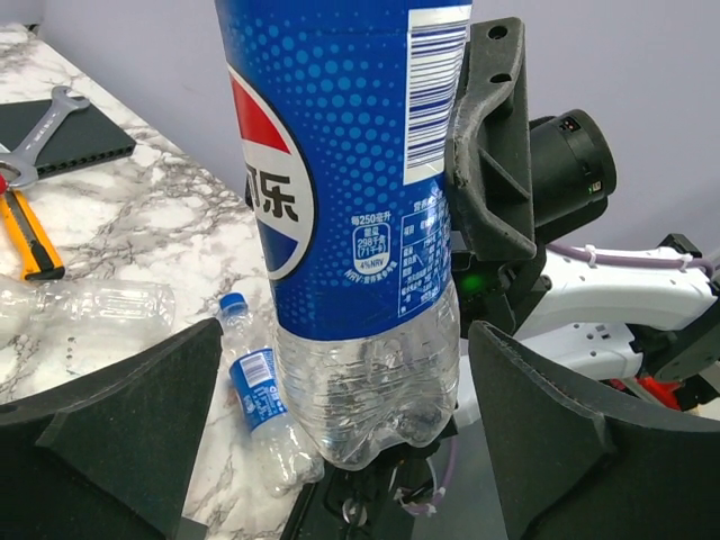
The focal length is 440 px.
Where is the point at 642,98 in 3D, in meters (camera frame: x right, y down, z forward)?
(0.351, -0.223, 0.548)

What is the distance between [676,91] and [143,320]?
2.241 feet

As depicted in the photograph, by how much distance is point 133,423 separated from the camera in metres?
0.092

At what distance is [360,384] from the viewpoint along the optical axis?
0.122 meters

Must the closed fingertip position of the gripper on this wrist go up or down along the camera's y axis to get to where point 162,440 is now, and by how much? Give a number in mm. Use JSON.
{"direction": "down", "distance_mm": 21}

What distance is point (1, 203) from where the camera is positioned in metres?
0.451

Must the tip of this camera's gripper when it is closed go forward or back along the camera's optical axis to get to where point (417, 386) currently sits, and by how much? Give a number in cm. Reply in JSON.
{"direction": "back", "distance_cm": 1.8}

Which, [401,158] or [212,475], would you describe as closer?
[401,158]

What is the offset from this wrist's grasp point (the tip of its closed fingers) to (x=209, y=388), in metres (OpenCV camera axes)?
(-0.042, 0.017, -0.010)

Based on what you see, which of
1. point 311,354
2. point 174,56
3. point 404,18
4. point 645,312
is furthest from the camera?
point 174,56

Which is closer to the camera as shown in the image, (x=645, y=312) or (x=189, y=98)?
(x=645, y=312)

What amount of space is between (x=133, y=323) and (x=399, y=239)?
0.450 meters

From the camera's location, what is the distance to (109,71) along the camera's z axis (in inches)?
28.63

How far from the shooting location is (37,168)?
0.496m

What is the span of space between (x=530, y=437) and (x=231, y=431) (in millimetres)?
421

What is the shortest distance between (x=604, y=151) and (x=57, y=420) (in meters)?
0.261

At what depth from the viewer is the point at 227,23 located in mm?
84

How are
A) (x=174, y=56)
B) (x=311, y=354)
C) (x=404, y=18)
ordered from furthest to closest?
(x=174, y=56) → (x=311, y=354) → (x=404, y=18)

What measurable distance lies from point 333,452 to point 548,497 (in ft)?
0.223

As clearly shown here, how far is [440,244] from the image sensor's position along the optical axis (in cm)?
11.4

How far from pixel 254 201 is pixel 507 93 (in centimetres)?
10.0

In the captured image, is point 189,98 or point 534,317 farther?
point 189,98

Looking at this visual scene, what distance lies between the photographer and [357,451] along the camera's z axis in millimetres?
137

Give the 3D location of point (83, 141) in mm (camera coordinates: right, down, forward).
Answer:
(-362, -174, 563)

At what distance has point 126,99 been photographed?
74.4 centimetres

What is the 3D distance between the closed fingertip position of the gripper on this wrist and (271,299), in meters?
0.483

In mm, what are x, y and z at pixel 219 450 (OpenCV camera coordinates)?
(-143, 174, 436)
